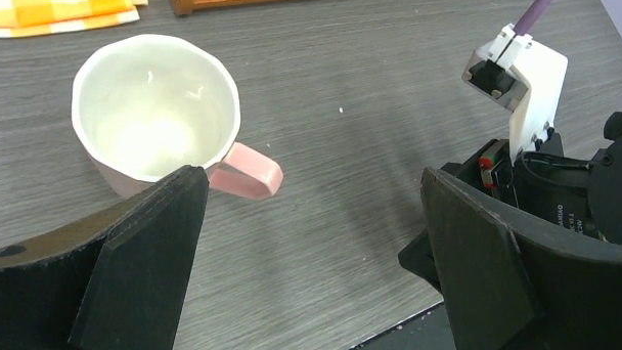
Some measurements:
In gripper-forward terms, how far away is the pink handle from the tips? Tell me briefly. 4.2 centimetres forward.
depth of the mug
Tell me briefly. The mug sits about 27.3 centimetres away.
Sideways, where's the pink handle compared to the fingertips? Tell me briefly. 3.3 centimetres to the left, more or less.
